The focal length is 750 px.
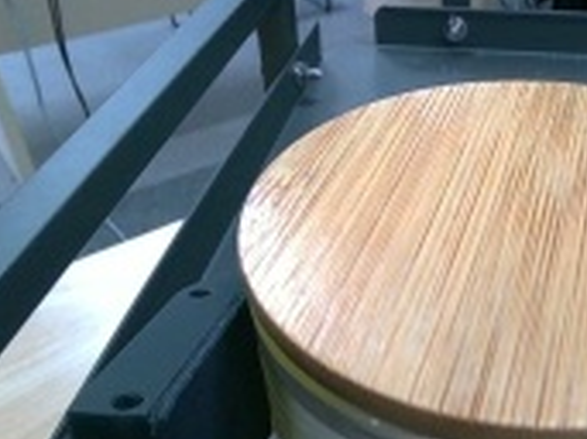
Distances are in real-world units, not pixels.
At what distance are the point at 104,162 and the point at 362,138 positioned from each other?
0.10 meters

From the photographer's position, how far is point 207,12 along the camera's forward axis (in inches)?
9.57

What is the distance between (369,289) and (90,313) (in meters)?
0.37

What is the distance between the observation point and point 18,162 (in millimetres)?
1622

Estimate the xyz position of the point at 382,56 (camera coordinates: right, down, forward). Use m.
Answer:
(0.033, -0.059, 0.274)

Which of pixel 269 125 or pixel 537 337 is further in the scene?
pixel 269 125

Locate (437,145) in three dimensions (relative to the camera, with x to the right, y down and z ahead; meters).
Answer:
(0.017, -0.009, 0.086)

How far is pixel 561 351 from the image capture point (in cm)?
5.7

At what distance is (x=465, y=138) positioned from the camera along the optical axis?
0.09 metres

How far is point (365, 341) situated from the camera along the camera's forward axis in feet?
0.20

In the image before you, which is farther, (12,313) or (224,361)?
(12,313)

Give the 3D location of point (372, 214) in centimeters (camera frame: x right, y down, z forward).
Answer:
(0.8, -0.1, 7.7)

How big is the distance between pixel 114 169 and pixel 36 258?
33 mm

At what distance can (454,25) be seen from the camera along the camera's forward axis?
0.27m

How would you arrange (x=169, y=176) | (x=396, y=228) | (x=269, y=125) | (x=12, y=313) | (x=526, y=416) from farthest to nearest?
(x=169, y=176) → (x=269, y=125) → (x=12, y=313) → (x=396, y=228) → (x=526, y=416)

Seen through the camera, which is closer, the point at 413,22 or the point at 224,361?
the point at 224,361

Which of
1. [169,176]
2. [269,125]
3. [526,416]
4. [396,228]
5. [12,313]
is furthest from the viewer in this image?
[169,176]

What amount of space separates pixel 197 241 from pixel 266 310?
0.16 meters

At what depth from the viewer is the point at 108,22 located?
4.715 feet

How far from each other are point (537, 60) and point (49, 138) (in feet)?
5.35

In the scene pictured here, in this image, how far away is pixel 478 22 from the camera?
28.0 cm

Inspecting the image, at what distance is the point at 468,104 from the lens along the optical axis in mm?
92
